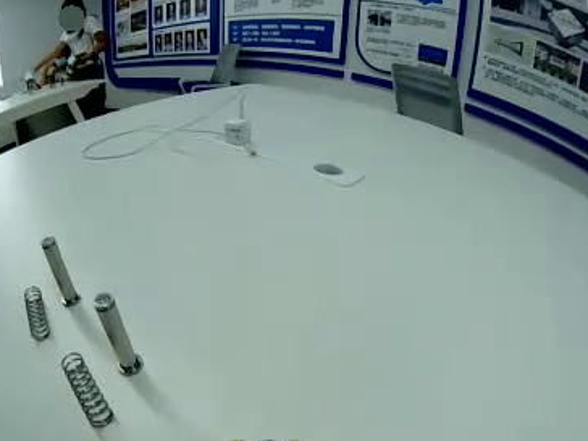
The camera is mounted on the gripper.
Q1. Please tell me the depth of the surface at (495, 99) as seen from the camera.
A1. Roughly 64.5 inches from the viewpoint.

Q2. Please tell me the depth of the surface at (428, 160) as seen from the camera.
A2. Roughly 23.1 inches from the viewpoint.

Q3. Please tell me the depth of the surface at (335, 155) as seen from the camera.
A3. Roughly 21.1 inches from the viewpoint.

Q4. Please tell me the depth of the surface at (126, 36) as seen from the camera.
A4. Roughly 138.7 inches from the viewpoint.

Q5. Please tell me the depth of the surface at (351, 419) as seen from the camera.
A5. Roughly 6.5 inches from the viewpoint.

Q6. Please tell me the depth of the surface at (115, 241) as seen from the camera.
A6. Roughly 11.6 inches from the viewpoint.

